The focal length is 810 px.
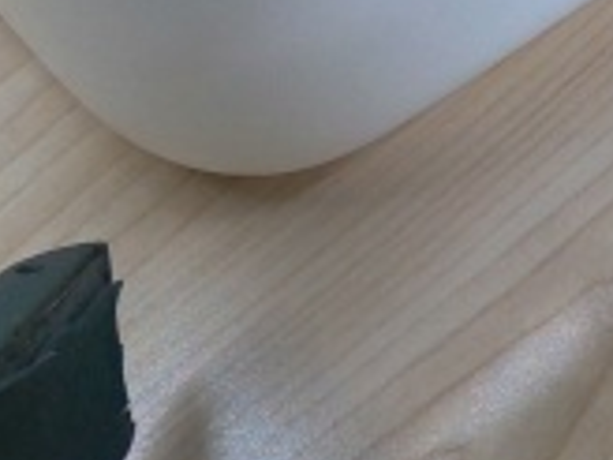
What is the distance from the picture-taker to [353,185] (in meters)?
0.137

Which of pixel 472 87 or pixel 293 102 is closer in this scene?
pixel 293 102

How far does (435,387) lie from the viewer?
0.118 m

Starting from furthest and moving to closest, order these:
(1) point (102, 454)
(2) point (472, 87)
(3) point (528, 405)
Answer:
(2) point (472, 87) → (3) point (528, 405) → (1) point (102, 454)

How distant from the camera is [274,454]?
116mm

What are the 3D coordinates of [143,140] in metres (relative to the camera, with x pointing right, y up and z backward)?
(-0.025, 0.013, -0.128)

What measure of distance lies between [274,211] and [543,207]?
0.145ft

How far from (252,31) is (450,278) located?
4.9cm

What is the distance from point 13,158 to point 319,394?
69mm

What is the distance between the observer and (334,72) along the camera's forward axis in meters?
0.114

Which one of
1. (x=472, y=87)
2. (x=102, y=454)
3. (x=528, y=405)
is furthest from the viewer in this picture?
(x=472, y=87)

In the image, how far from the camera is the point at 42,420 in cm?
8.0

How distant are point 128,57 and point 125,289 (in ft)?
0.124

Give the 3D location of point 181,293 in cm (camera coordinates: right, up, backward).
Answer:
(-2.0, -1.0, -13.0)

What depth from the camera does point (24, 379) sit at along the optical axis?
0.252 feet

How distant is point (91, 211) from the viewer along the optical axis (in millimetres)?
139

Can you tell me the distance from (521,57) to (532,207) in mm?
31

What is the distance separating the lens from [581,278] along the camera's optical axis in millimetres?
125

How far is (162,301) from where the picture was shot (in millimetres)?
130

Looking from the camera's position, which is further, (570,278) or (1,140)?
(1,140)

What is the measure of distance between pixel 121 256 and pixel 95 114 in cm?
2.3

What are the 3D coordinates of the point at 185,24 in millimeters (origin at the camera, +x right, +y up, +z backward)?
(-15, 25, -104)
